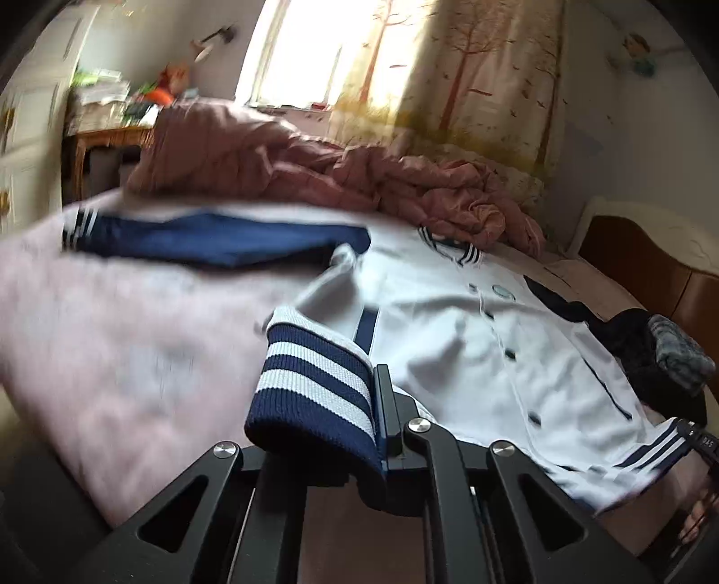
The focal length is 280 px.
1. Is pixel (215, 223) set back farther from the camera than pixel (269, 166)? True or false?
false
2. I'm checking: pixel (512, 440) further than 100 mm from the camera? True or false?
true
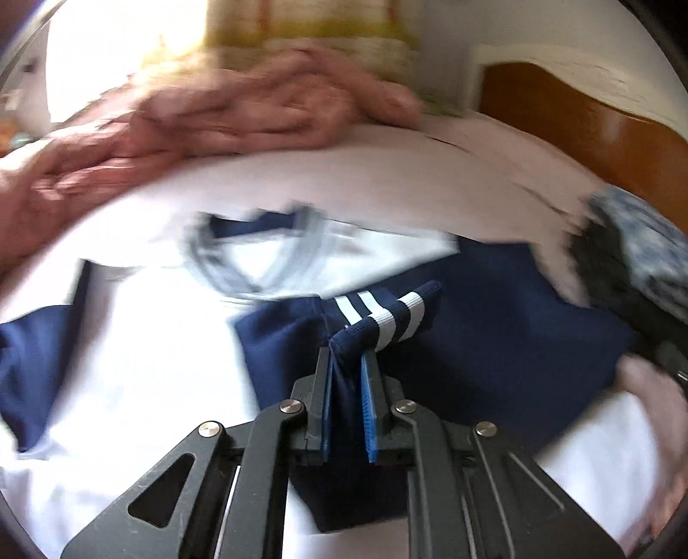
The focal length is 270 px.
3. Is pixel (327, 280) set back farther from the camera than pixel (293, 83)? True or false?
false
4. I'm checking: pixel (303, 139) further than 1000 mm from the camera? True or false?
false
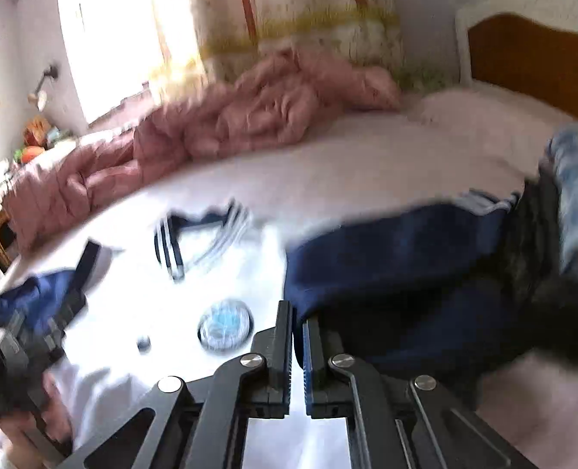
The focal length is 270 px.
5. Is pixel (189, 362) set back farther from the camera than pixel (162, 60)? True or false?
false
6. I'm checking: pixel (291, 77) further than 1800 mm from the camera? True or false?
false
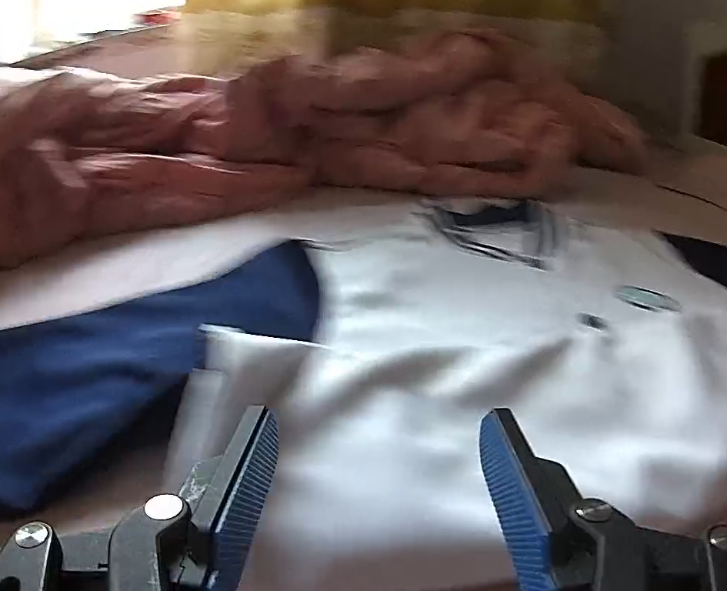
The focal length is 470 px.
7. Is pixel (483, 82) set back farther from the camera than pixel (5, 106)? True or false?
true
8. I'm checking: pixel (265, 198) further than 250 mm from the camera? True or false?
true
